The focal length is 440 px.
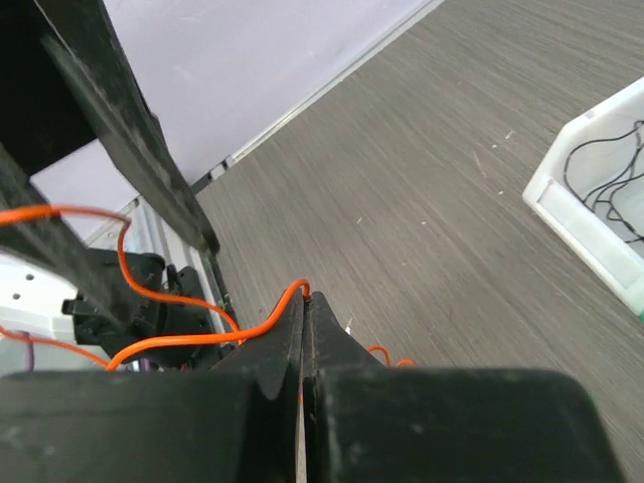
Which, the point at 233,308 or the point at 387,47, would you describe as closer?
the point at 233,308

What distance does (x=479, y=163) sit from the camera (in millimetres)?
423

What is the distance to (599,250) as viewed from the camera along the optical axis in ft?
0.976

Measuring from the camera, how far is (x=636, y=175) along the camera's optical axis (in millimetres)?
342

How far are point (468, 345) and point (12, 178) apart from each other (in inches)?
12.71

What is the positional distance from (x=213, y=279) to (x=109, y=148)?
395 mm

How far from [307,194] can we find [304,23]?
0.895 ft

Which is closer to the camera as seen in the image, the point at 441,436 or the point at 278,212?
the point at 441,436

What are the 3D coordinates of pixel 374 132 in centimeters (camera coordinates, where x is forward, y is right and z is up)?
(51.1, 6.1, 12.7)

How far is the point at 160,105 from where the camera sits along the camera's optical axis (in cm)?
60.5

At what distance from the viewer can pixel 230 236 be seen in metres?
0.540

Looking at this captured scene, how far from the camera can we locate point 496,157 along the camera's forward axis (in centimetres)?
41.8

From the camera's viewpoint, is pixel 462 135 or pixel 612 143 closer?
pixel 612 143

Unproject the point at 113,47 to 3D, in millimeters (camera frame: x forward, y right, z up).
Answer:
(113, -55, 51)

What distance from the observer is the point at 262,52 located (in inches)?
24.32

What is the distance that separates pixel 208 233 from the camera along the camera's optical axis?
4.81 inches

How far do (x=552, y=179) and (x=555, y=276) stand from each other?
75mm
